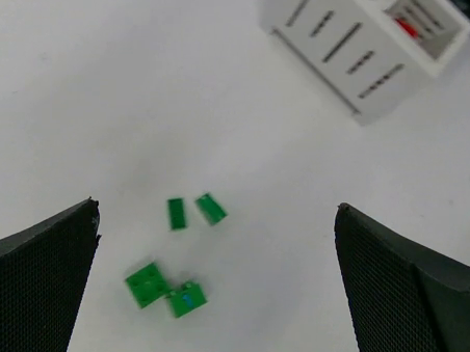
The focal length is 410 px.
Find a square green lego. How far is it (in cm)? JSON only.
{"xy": [148, 285], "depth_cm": 37.4}
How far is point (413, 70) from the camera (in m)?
0.419
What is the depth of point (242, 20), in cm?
52.3
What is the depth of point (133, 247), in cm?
39.9
